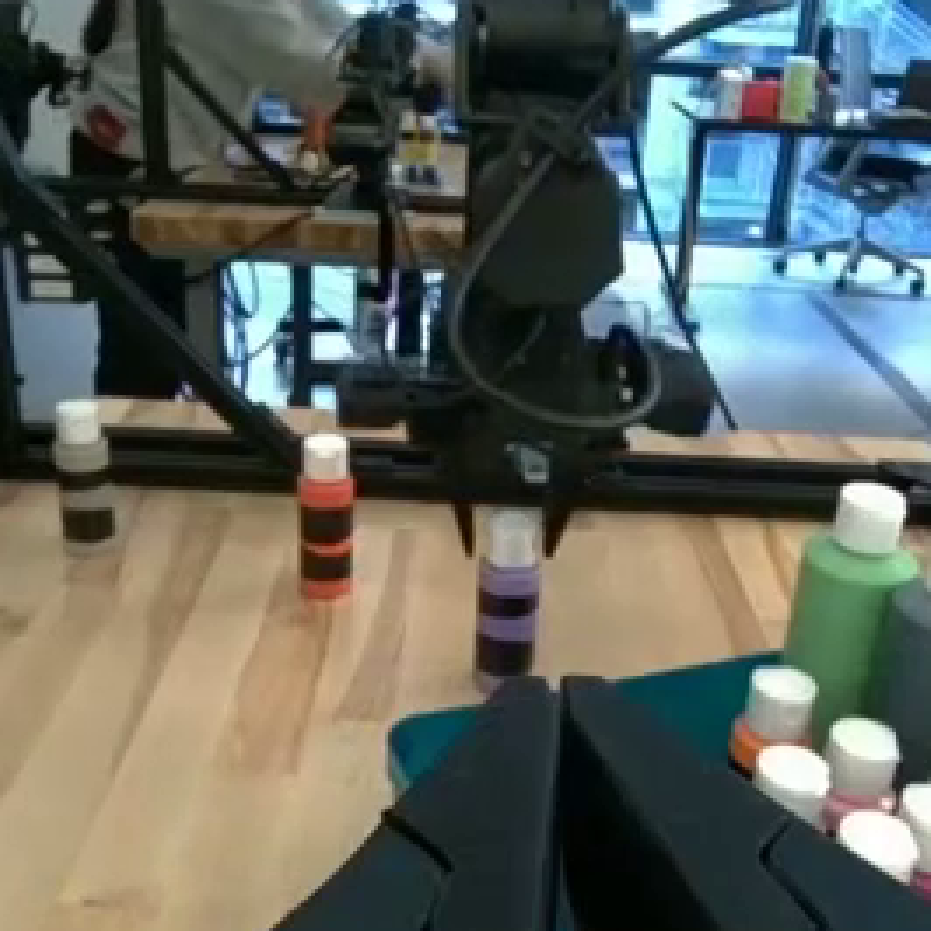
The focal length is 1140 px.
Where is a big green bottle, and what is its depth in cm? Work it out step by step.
Position in the image: (852, 572)
Edge pixels: (797, 591), (881, 624)
Apparent size = √((881 - 797)² + (624 - 591)²) = 90 px
True size ≈ 3.8 cm
Depth = focal length × true size / apparent size = 1140 × 3.8 / 90 = 48.1 cm
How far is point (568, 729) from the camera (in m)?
0.093
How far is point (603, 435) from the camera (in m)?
0.521
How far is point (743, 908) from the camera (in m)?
0.064
